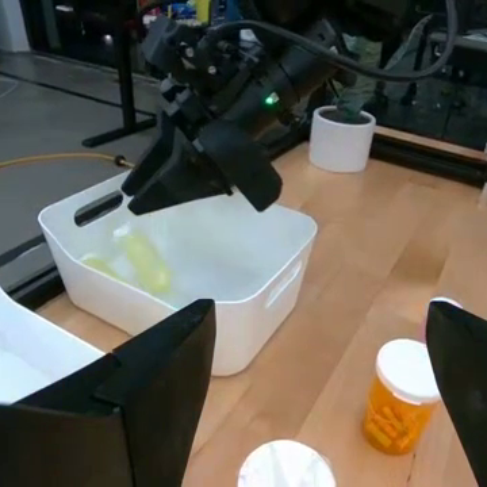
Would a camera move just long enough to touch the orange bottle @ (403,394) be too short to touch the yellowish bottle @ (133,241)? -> Yes.
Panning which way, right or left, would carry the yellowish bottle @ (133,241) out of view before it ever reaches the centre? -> Right.
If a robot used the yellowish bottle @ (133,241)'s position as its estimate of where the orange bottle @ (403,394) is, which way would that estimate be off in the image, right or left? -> Left.
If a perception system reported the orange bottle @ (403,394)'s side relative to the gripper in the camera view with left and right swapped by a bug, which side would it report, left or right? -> Left.
